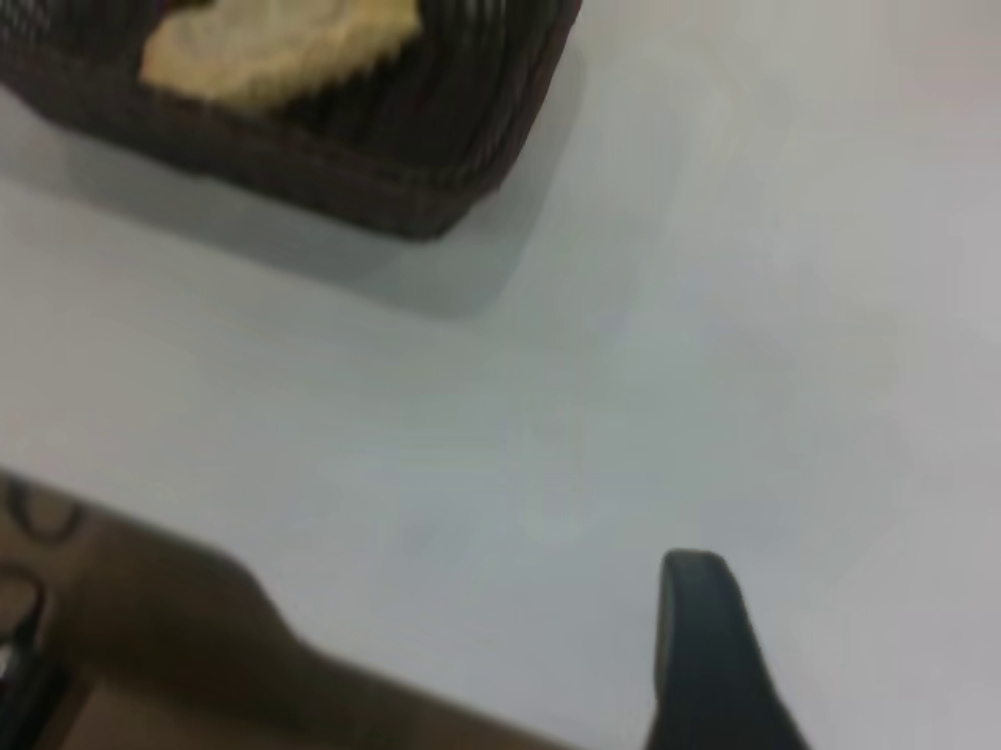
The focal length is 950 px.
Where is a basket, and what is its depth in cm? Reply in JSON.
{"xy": [387, 178], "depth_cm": 39.6}
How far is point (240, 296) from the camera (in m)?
0.48
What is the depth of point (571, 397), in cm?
46.4
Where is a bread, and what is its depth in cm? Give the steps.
Pixel: (244, 55)
Edges: (144, 56), (387, 56)
Apparent span = 387 - 144 = 243 px
True span ~ 12.1 cm
Depth = focal length * true span / apparent span = 950 * 12.1 / 243 = 47.3 cm
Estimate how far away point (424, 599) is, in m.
0.42
